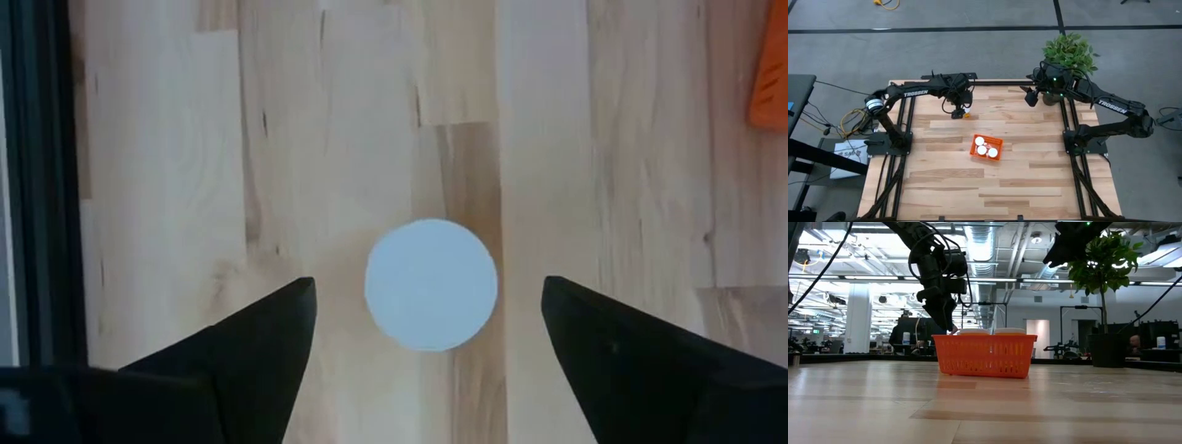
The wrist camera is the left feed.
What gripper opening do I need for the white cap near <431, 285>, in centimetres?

roughly 4.4cm

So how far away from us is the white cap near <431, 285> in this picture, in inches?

Somewhere near 5.3in.

